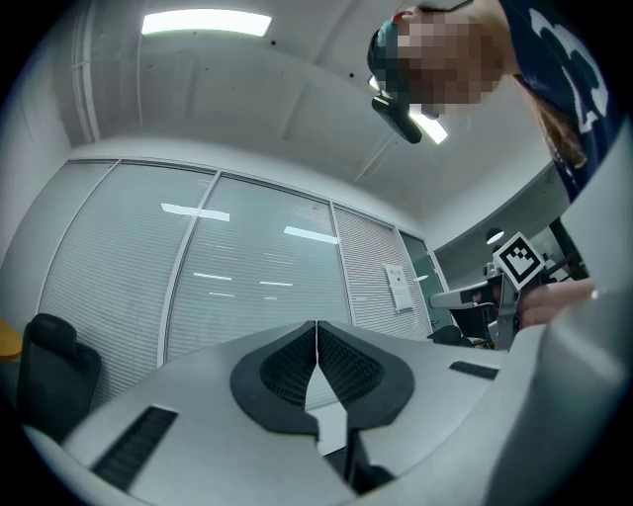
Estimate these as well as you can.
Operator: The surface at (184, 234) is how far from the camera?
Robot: 72 centimeters
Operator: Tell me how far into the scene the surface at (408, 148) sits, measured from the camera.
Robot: 205 centimeters
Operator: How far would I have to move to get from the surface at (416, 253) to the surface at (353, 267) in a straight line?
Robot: 148 centimeters
